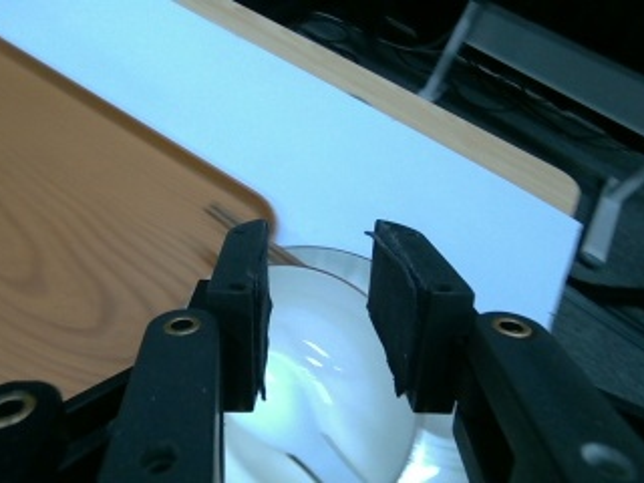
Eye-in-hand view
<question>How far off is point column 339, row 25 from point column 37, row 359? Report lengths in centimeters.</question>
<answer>They're about 183.1 centimeters apart.</answer>
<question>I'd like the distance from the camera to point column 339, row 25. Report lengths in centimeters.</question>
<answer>It's roughly 178.1 centimeters from the lens.</answer>
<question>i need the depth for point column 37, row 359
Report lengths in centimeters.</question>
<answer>Somewhere near 22.8 centimeters.</answer>
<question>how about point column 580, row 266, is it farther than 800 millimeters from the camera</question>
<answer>yes</answer>
